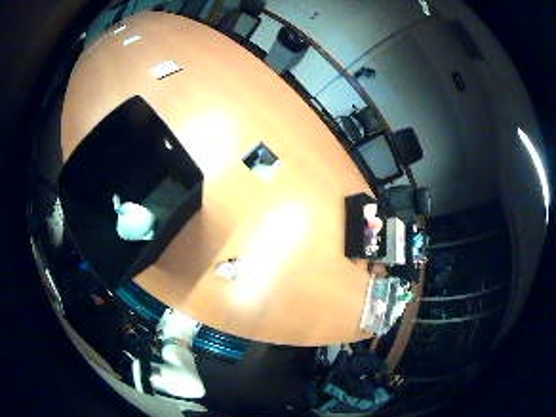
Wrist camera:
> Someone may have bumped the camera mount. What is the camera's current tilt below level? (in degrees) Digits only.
59
